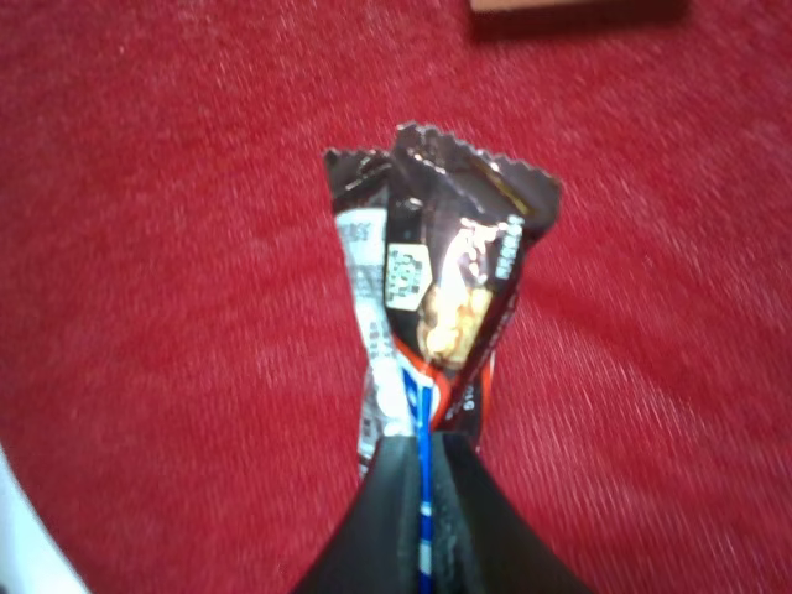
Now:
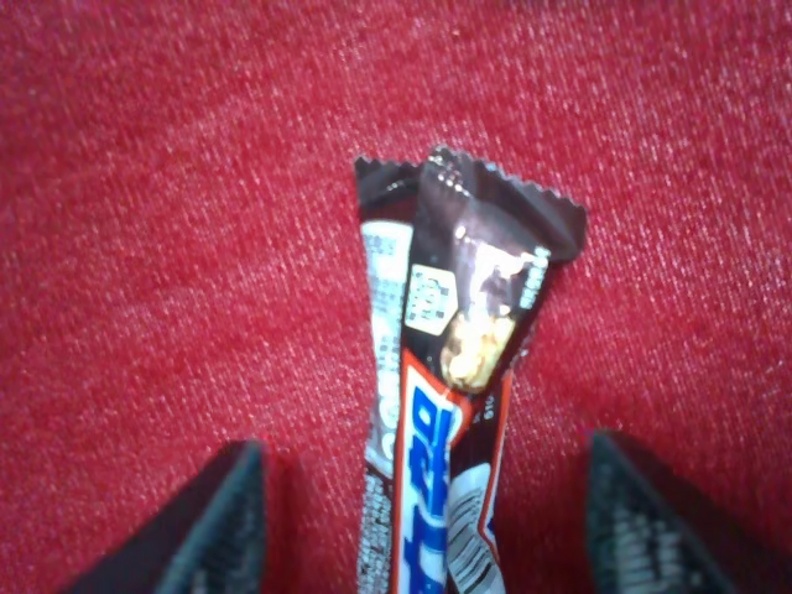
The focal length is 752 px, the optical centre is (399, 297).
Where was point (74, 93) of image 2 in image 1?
[225, 110]
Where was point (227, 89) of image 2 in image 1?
[318, 106]
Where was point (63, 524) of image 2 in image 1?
[207, 382]
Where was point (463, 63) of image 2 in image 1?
[457, 88]
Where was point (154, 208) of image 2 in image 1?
[272, 178]
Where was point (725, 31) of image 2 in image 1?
[603, 67]
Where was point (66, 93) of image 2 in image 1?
[220, 110]
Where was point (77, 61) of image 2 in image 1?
[228, 91]
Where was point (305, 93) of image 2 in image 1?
[364, 107]
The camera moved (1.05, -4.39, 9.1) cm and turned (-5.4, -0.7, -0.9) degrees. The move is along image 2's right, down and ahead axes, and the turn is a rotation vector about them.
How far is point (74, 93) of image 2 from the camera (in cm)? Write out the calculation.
Same point in image 1: (225, 110)
Lens distortion: small
Corrected for the turn = (225, 110) rotated by (5.4, 0.7, 0.9) degrees = (233, 31)
Parallax in x = 233 - 74 = 159 px
Pixels from centre = 233 - 399 = -166 px
Depth = (focal length * move right - pixels from centre * move ahead) / parallax = (752 * 1.05 - (-166) * 9.1) / 159 = (789.6 - (-1510.6)) / 159 = 2300.2 / 159 = 14.5 cm
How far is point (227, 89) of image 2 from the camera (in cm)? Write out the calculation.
Same point in image 1: (318, 106)
Lens distortion: small
Corrected for the turn = (318, 106) rotated by (5.4, 0.7, 0.9) degrees = (329, 28)
Parallax in x = 329 - 227 = 102 px
Pixels from centre = 329 - 399 = -70 px
Depth = (focal length * move right - pixels from centre * move ahead) / parallax = (752 * 1.05 - (-70) * 9.1) / 102 = (789.6 - (-637)) / 102 = 1426.6 / 102 = 14.0 cm
